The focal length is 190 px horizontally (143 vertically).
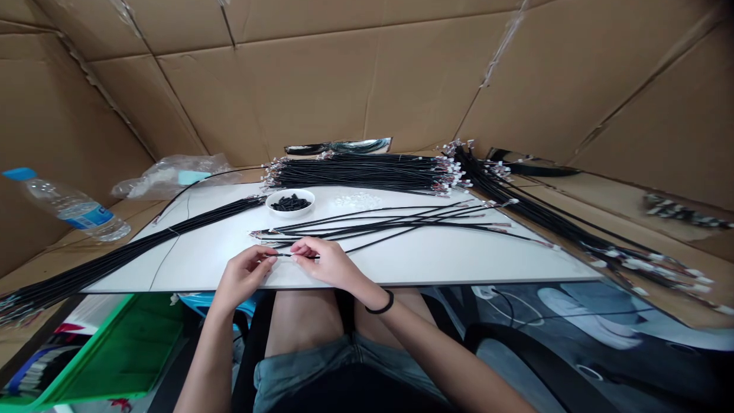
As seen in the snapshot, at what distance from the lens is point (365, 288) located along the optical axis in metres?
0.265

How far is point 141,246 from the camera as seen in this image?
259mm

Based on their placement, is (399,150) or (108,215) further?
(399,150)

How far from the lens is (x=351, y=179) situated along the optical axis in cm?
56.7

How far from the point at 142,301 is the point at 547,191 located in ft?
4.245

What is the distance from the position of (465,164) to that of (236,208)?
2.126ft

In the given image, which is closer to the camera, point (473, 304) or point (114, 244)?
point (114, 244)

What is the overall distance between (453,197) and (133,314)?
3.705ft

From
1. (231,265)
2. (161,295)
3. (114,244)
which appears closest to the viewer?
(231,265)

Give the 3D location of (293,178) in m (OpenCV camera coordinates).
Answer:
(-0.218, -0.117, 0.532)

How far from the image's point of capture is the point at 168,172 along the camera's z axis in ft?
1.611

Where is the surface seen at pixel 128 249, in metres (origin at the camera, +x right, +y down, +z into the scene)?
(-0.461, 0.117, 0.242)

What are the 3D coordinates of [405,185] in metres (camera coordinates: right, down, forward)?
(0.094, -0.079, 0.572)

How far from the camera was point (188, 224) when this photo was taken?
31.9 cm

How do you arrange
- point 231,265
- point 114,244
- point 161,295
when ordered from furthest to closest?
point 161,295 → point 114,244 → point 231,265

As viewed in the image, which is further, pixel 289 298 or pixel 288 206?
pixel 288 206

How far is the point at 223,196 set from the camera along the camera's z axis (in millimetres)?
455

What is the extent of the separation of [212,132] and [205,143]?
0.204 feet

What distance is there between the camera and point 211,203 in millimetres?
428

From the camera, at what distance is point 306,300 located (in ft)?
1.163

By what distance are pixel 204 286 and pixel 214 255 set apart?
0.237 feet

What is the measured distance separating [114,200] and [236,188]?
37.0 centimetres

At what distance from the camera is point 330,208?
18.11 inches
